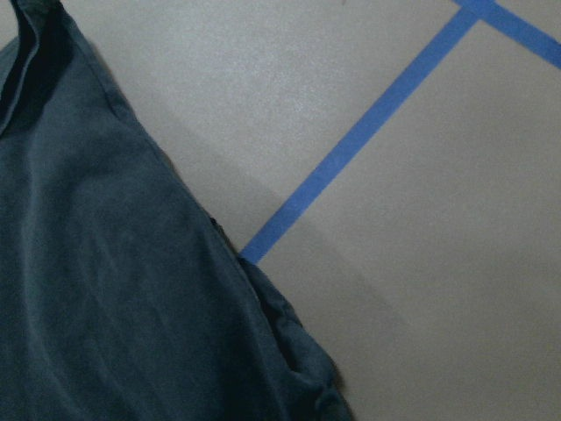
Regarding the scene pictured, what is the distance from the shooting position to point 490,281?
0.165 meters

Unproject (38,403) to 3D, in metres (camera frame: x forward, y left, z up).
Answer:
(0.202, 0.122, -0.097)

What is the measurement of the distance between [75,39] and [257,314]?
18.3 cm

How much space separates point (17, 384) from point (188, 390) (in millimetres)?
101

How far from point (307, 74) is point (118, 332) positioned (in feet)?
0.506

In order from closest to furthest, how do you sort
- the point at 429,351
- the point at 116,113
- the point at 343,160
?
the point at 429,351
the point at 343,160
the point at 116,113

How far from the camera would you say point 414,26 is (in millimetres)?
191

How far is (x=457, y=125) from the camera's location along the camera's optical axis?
179mm

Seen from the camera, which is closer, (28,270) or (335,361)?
(335,361)

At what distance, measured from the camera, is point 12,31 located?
10.10 inches

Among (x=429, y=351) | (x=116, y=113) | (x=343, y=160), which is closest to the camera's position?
(x=429, y=351)

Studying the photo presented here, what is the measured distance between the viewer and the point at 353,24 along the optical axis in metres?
0.199

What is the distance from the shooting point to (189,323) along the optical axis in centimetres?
18.1

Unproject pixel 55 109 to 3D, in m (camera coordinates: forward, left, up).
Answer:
(0.219, 0.122, 0.054)

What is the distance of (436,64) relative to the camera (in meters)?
0.186

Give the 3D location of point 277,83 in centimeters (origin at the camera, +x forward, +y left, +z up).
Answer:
(20.4, 0.2, 6.3)

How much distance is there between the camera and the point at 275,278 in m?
0.187

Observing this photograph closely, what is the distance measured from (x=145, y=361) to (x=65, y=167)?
10.9cm

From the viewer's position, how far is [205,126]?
8.25 inches

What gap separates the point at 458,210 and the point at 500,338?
2.10 inches

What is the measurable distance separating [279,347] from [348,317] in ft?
0.108

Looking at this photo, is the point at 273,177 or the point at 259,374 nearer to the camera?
the point at 259,374
